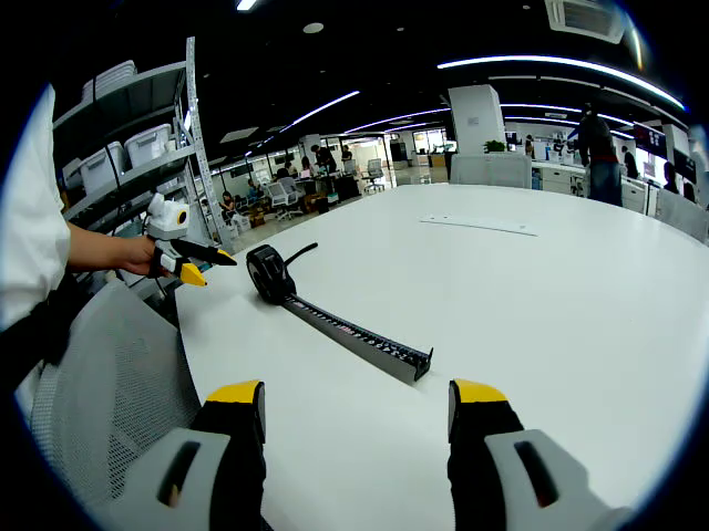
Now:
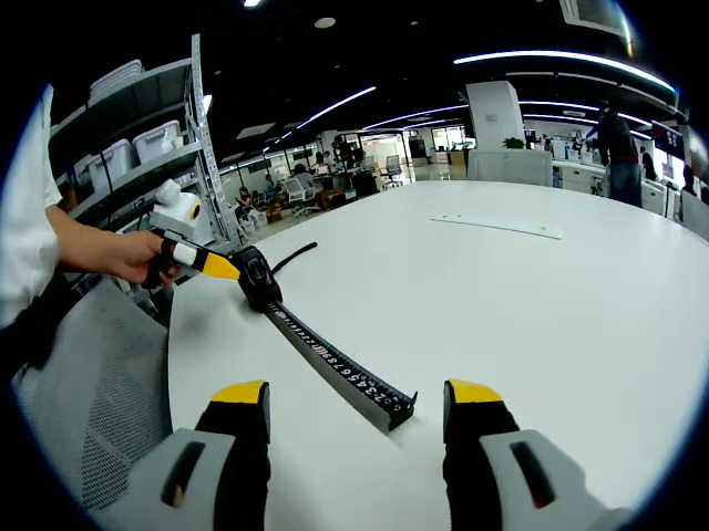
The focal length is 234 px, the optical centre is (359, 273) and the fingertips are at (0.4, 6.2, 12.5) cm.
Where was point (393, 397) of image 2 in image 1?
[414, 356]
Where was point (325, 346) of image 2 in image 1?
[347, 325]
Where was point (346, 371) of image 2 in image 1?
[370, 341]
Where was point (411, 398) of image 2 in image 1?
[428, 354]
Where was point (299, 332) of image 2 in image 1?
[321, 317]
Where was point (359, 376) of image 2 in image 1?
[382, 344]
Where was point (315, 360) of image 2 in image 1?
[340, 337]
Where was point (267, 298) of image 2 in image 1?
[284, 291]
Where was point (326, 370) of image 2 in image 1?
[352, 343]
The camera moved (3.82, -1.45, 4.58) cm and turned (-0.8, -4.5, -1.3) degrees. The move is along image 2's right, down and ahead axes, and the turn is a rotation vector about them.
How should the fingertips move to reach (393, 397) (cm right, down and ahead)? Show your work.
Match in image 1: (414, 356)
Lens distortion: too large to triangulate
Depth ≈ 14.3 cm
Right of the camera ≈ 2.3 cm
Down from the camera ≈ 8.5 cm
From the fingertips = (right, down, depth) − fingertips = (2.3, 8.5, 14.3) − (0.4, 6.2, 12.5) = (1.9, 2.3, 1.8) cm
Between the fingers? no
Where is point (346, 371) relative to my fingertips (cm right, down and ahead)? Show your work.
Match in image 1: (370, 341)
Lens distortion: small
Corrected for the turn = (370, 341) rotated by (0.8, 4.5, 1.3) degrees = (387, 338)
Shift in x = 387 − 346 = 41 px
Pixels from centre = 387 − 359 = 28 px
Depth = (focal length × move right − pixels from centre × move ahead) ÷ shift = (234 × 3.82 − 28 × 4.58) ÷ 41 = (893.88 − 128.24) ÷ 41 = 765.64 ÷ 41 = 18.7 cm
Right of the camera ≈ -1.1 cm
Down from the camera ≈ 8.3 cm
From the fingertips = (right, down, depth) − fingertips = (-1.1, 8.3, 18.7) − (0.4, 6.2, 12.5) = (-1.5, 2.1, 6.2) cm
Between the fingers? no
